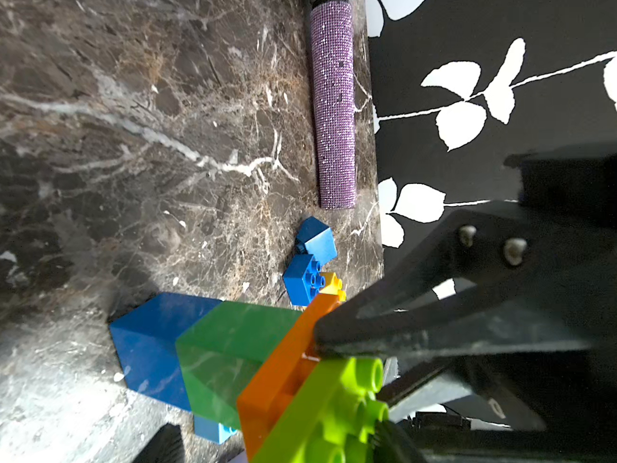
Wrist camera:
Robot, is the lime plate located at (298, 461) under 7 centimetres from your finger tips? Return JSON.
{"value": true}
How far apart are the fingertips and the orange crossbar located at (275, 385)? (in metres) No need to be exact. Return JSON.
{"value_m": 0.02}
